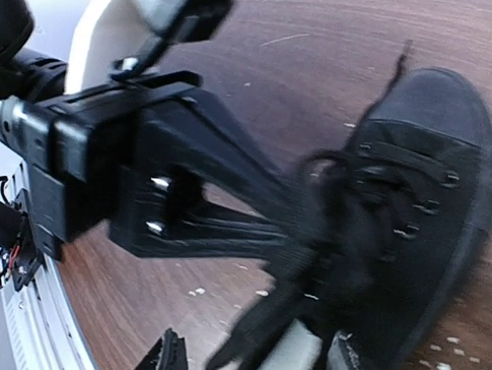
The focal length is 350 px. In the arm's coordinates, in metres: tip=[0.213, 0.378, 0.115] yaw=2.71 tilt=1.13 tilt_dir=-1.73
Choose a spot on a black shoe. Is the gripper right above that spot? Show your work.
Black shoe: pixel (392, 222)
Going straight down, the gripper lands at: (348, 358)
Gap right in the picture ~ 0.042 m
Gap up in the picture ~ 0.055 m
Picture right, in the arm's axes = (cos(yaw), sin(yaw)) = (cos(2.71), sin(2.71)) = (-0.908, 0.418)
Picture up, in the arm's axes = (-sin(yaw), cos(yaw)) = (-0.418, -0.908)
Move = gap right * picture right + gap up * picture up = 0.042 * (-0.908, 0.418) + 0.055 * (-0.418, -0.908) = (-0.061, -0.032) m
Goal = tip + move = (0.213, 0.378) + (-0.061, -0.032) = (0.152, 0.346) m
Length of the move = sqrt((-0.061)**2 + (-0.032)**2) = 0.069 m
Lined up (within 0.02 m)? 0.069 >= 0.02, so no
